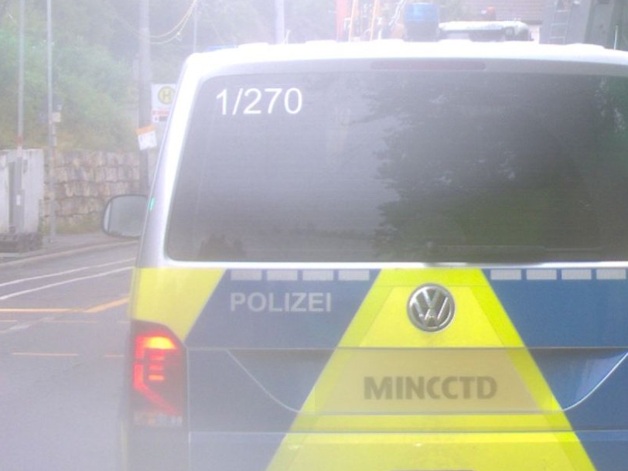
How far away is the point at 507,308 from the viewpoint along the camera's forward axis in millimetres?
7560

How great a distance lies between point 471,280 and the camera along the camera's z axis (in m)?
7.53

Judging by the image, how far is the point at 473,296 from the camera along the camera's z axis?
24.8ft

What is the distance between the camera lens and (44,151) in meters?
50.8

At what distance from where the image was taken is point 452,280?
7.53m

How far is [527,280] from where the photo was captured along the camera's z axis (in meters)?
7.55

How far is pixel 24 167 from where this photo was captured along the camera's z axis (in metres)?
48.8

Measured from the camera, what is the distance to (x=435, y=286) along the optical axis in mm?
7556

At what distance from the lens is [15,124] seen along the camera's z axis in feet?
157
